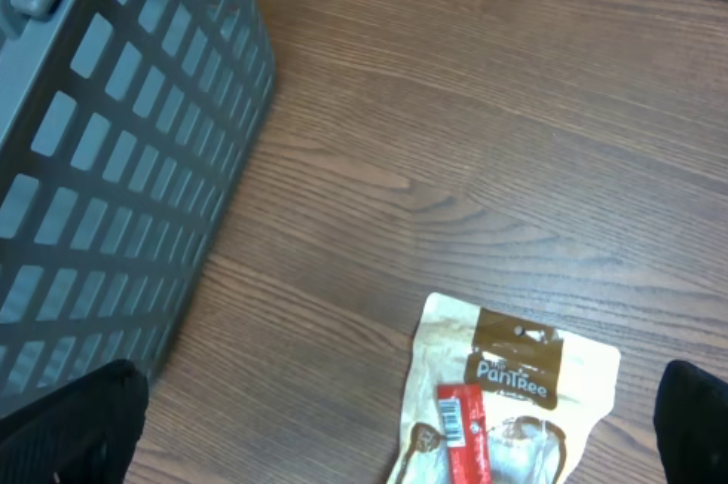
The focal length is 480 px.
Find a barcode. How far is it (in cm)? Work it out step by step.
Position in the image: (447, 404)
Endpoints: (448, 400), (454, 446)
Apparent span = sqrt((454 - 448)^2 + (446 - 400)^2) = 46 px
True span ≈ 3.2 cm
Distance from the camera = focal length * true span / apparent span = 480 * 3.2 / 46 = 33.4 cm
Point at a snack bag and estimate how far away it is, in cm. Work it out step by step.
Position in the image: (511, 379)
Endpoints: (405, 387), (597, 422)
Apparent span = sqrt((597 - 405)^2 + (422 - 387)^2) = 195 px
True span ≈ 14.8 cm
Distance from the camera = focal length * true span / apparent span = 480 * 14.8 / 195 = 36.4 cm
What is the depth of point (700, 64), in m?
0.420
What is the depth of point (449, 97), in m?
0.431
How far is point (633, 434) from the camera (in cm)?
36.9
